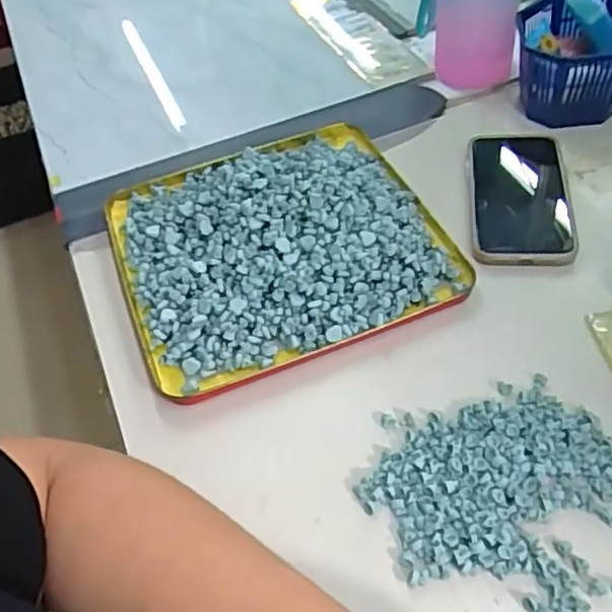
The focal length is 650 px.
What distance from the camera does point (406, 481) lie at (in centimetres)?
37.3

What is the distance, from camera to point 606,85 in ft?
1.921

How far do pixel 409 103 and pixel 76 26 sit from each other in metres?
0.484

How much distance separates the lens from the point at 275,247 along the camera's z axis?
1.556 feet

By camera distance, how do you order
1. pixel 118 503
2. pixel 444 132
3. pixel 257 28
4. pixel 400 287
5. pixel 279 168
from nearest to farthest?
pixel 118 503 → pixel 400 287 → pixel 279 168 → pixel 444 132 → pixel 257 28

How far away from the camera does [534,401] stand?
0.399 metres

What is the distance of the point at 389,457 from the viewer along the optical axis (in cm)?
38.5

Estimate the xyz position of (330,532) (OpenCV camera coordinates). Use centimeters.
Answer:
(1.4, 13.1, 36.8)

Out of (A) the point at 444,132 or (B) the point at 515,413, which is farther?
(A) the point at 444,132

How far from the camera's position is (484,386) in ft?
1.371

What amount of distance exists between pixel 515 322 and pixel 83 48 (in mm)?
662

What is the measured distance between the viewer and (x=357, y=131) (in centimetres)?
61.0

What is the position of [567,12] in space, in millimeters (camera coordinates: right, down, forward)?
(259, -290, 635)

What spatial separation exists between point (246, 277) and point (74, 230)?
203 millimetres

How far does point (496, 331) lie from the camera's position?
44.8 centimetres

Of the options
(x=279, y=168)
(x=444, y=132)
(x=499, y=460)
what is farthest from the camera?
(x=444, y=132)

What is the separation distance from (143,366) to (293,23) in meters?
0.569

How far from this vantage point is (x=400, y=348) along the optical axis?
1.487 feet

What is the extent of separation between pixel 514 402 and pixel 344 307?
0.131 meters

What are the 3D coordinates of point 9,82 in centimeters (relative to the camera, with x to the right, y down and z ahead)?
(-104.4, -78.7, 237.2)

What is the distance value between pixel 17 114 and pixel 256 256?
2.077 metres

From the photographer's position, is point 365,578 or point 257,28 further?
point 257,28

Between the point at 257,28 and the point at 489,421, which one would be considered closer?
the point at 489,421
